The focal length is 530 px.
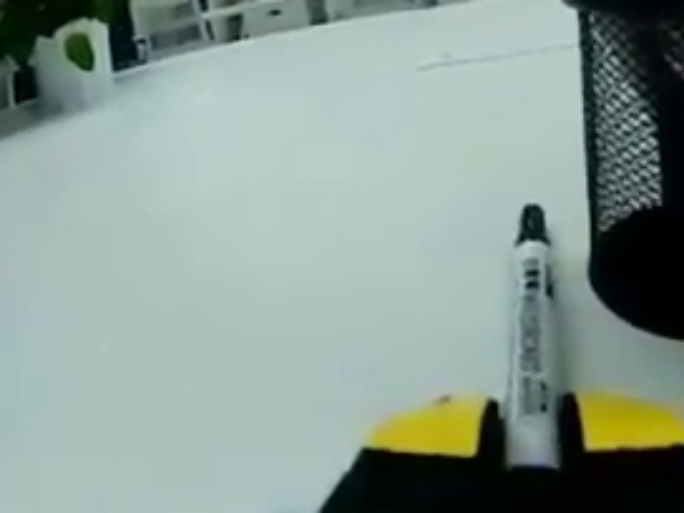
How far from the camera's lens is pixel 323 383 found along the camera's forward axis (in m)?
0.163

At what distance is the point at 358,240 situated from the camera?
0.234 metres

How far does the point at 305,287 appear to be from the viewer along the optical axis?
0.211 metres

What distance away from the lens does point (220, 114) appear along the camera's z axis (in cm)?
51.0

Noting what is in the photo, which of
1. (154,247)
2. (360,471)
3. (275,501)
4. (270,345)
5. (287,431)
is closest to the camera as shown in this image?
(360,471)

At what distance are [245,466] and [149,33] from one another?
11.483 ft

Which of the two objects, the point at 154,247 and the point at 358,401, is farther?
the point at 154,247

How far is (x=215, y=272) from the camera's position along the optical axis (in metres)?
0.239

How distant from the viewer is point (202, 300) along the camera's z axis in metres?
0.220

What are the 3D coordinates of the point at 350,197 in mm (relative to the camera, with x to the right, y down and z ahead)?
(5, -30, 275)

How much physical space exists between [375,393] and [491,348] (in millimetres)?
38

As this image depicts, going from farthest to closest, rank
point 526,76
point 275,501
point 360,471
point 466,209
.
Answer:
point 526,76, point 466,209, point 275,501, point 360,471

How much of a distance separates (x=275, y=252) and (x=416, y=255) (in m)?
0.067

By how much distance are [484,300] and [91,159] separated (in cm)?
43.8

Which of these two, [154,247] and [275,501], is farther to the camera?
[154,247]

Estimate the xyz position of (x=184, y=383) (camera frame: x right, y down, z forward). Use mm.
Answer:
(-57, 45, 177)

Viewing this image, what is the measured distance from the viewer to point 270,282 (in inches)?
8.69

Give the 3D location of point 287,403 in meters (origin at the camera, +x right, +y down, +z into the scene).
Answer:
(-0.019, 0.045, 0.159)

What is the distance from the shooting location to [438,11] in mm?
928

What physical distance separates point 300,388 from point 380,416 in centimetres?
3.0

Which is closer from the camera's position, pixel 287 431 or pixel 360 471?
pixel 360 471

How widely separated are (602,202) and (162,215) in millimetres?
257

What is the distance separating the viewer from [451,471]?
0.079m
